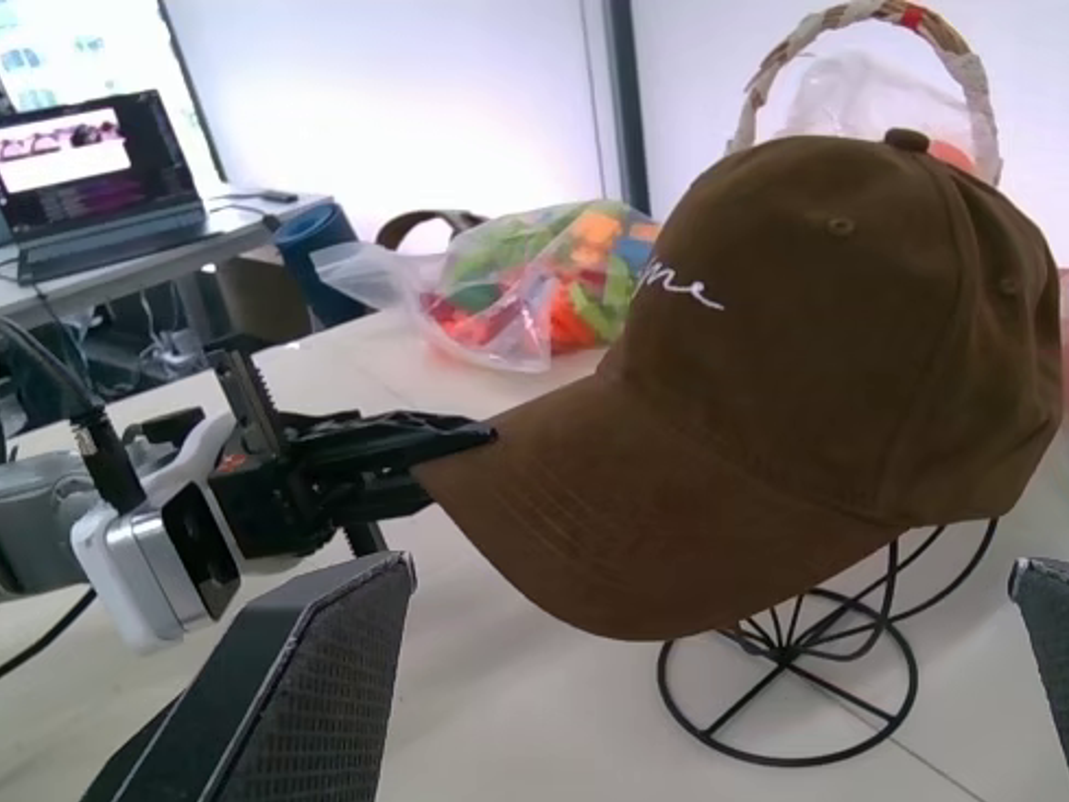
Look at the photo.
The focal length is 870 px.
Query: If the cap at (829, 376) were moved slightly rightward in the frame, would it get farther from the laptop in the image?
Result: yes
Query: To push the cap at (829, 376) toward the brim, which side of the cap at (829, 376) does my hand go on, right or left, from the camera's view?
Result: right
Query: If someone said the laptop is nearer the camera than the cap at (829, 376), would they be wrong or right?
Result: wrong
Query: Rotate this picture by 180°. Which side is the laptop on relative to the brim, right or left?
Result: right
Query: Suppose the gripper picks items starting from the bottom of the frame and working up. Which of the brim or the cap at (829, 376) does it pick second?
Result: the cap
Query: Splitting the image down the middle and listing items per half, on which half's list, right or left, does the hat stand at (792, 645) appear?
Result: right
